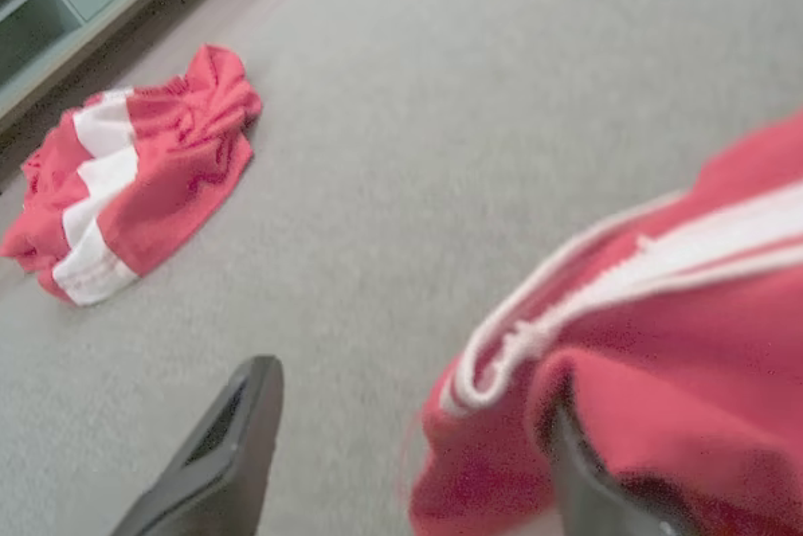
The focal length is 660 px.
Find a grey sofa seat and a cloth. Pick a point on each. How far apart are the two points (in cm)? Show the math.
Grey sofa seat: pixel (623, 34), depth ≈ 27.4 cm
Cloth: pixel (134, 168), depth ≈ 36.2 cm
Gap in the image plane ≈ 24.1 cm
Depth gap = 36.2 − 27.4 = 8.8 cm
Distance = √(gap in the image plane² + depth gap²) = √(24.1² + 8.8²) = 25.7 cm
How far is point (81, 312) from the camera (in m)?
0.36
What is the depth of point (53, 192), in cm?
41.3
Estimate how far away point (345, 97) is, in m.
0.36
